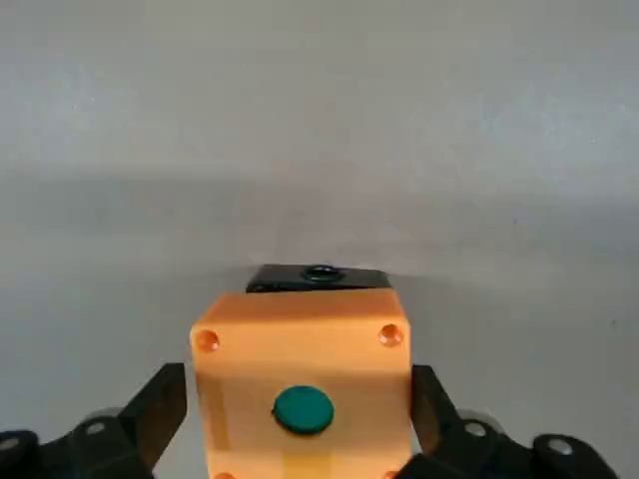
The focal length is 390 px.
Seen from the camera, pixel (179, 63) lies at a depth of 19.2 cm.
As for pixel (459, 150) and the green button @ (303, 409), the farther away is pixel (459, 150).
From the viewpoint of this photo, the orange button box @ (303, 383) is 13.2 cm away.
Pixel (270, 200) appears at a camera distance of 20.4 cm.
